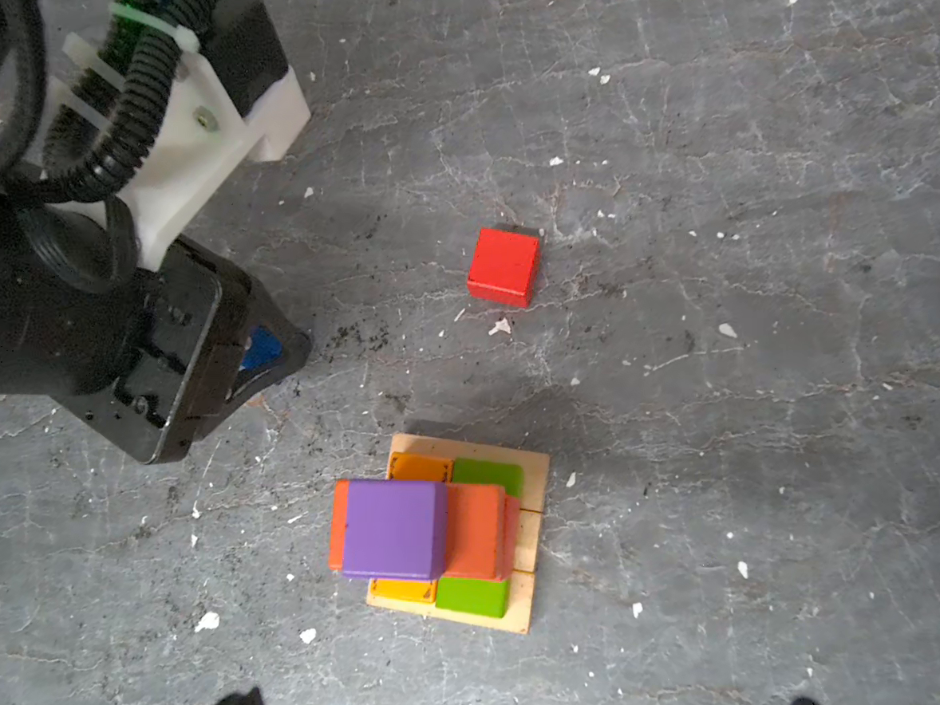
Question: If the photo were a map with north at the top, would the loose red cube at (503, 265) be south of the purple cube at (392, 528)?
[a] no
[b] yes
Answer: a

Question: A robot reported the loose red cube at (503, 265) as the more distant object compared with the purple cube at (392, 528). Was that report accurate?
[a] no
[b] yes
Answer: b

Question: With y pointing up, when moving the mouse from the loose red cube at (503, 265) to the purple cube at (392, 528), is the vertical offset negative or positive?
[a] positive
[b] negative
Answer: b

